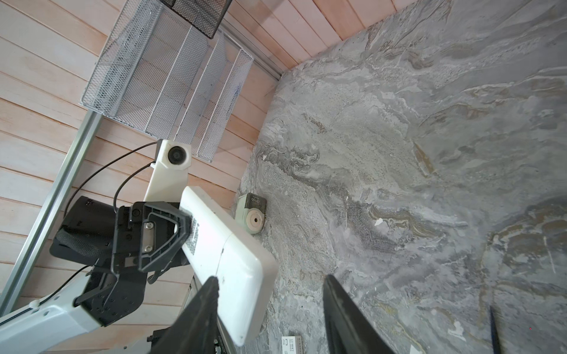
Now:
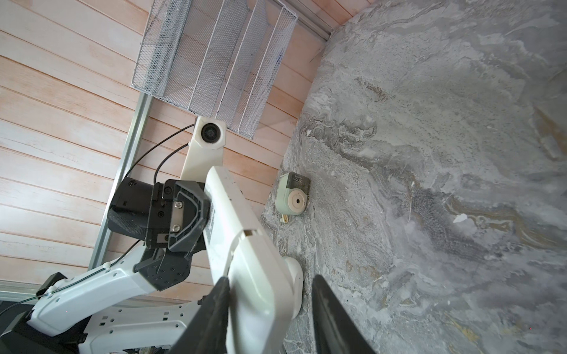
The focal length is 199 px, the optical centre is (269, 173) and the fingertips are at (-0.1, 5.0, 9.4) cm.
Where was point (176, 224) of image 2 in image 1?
[148, 245]
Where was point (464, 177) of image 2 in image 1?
[379, 190]
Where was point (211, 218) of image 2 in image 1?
[193, 231]
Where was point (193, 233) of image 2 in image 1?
[172, 249]
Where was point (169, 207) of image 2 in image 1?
[138, 230]
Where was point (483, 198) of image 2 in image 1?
[391, 205]
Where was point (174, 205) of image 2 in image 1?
[145, 226]
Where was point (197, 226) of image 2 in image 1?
[178, 241]
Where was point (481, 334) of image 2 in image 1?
[396, 308]
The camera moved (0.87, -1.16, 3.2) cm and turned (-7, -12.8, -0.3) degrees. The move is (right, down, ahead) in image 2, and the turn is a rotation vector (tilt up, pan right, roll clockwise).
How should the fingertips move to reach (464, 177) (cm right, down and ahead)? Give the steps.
In image 1: (379, 190)
Lens distortion: small
Corrected for the turn = (379, 190) rotated by (7, 12.8, 0.3) degrees = (446, 167)
Disparity in x = 446 - 464 = -18 px
Pixels from centre = 446 - 269 = 177 px
Depth = (focal length × move right - pixels from centre × move ahead) / disparity = (199 × 0.87 - 177 × 3.2) / (-18) = (173.13 - 566.4) / (-18) = -393.27 / (-18) = 21.8 cm
Right of the camera ≈ 21.6 cm
Down from the camera ≈ 0.4 cm
Offset = (right, down, depth) - fingertips = (21.6, 0.4, 21.8) - (-0.1, 5.0, 9.4) = (21.7, -4.6, 12.4) cm
Between the fingers? no
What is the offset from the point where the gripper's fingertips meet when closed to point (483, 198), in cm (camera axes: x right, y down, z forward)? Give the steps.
In image 1: (391, 205)
Lens distortion: small
Corrected for the turn = (391, 205) rotated by (7, 12.8, 0.3) degrees = (461, 185)
Disparity in x = 461 - 483 = -22 px
Pixels from centre = 461 - 269 = 192 px
Depth = (focal length × move right - pixels from centre × move ahead) / disparity = (199 × 0.87 - 192 × 3.2) / (-22) = (173.13 - 614.4) / (-22) = -441.27 / (-22) = 20.1 cm
Right of the camera ≈ 21.8 cm
Down from the camera ≈ 2.4 cm
Offset = (right, down, depth) - fingertips = (21.8, 2.4, 20.1) - (-0.1, 5.0, 9.4) = (21.9, -2.6, 10.7) cm
Between the fingers? no
